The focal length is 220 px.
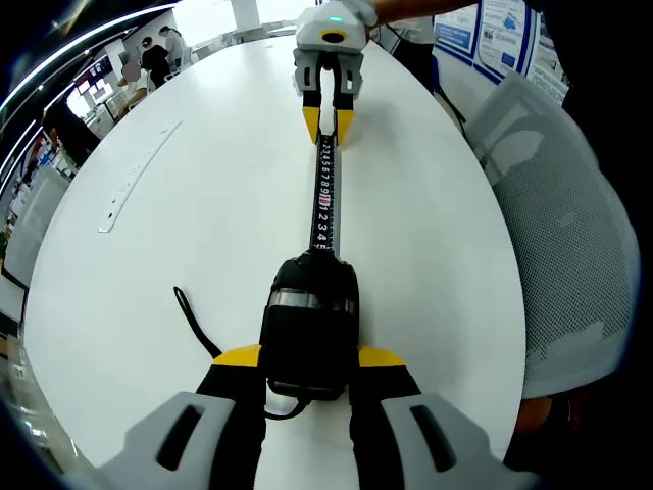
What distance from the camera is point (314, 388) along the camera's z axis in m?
0.085

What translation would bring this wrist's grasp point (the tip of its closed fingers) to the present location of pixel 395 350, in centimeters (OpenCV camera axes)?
(6.3, 2.6, 4.3)

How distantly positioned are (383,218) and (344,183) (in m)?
0.063

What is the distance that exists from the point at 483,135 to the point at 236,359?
1.600 feet

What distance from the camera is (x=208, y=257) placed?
0.208 m

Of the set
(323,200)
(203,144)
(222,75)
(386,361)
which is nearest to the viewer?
(386,361)

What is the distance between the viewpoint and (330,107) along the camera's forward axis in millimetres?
329

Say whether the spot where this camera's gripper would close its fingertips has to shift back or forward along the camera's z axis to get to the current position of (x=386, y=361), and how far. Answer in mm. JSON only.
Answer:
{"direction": "back", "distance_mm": 28}

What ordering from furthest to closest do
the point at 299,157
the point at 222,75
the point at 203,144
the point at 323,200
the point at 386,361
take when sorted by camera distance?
the point at 222,75 → the point at 203,144 → the point at 299,157 → the point at 323,200 → the point at 386,361

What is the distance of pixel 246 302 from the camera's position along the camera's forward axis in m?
0.185

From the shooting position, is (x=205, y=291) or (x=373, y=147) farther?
(x=373, y=147)

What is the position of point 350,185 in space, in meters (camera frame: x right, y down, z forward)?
(0.039, -0.074, 0.238)

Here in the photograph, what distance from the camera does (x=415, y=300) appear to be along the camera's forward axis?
17.6cm

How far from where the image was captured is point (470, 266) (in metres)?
0.185

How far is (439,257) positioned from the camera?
0.193 metres

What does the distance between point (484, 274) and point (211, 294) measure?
0.927 ft

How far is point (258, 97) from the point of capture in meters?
0.378

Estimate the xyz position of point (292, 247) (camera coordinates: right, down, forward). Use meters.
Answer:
(-0.023, -0.002, 0.207)

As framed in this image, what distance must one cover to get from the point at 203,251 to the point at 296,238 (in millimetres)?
103

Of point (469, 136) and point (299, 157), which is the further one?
point (469, 136)

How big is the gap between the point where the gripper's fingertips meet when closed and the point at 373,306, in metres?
0.078

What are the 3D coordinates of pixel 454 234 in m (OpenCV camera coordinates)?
(0.153, -0.017, 0.203)

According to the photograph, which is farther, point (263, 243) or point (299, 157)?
point (299, 157)

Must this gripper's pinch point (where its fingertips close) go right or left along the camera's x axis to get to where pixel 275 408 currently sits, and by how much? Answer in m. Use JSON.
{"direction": "left", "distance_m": 0.037}

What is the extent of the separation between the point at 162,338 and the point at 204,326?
0.058 meters

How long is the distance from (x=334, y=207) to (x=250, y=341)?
150 millimetres

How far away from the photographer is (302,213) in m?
0.224
